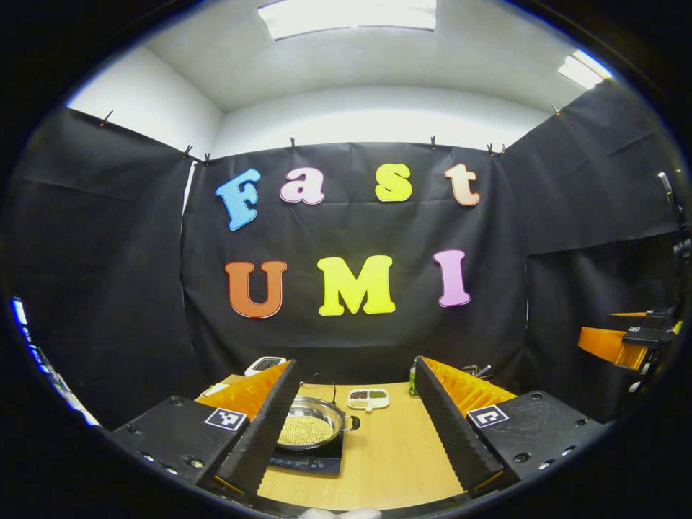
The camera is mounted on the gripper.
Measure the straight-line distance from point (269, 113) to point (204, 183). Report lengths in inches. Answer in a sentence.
The vector from point (269, 113) to point (204, 183) has a length of 38.3 inches.
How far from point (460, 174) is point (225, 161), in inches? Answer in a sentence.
Measured point to point, point (225, 161) and point (460, 174) are 51.4 inches apart.
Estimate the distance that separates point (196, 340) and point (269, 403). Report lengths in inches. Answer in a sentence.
The distance of point (196, 340) from point (269, 403) is about 47.5 inches.
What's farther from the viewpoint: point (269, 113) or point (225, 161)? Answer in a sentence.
Given point (269, 113) and point (225, 161), the farther one from the lens is point (269, 113).
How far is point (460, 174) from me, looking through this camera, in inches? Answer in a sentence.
The distance from the camera to point (460, 174) comes out to 40.5 inches.
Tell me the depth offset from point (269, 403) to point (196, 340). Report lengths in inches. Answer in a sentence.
From the camera, point (196, 340) is more distant than point (269, 403) by 33.9 inches.
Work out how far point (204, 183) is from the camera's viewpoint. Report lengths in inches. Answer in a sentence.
The camera sees point (204, 183) at a depth of 42.7 inches.
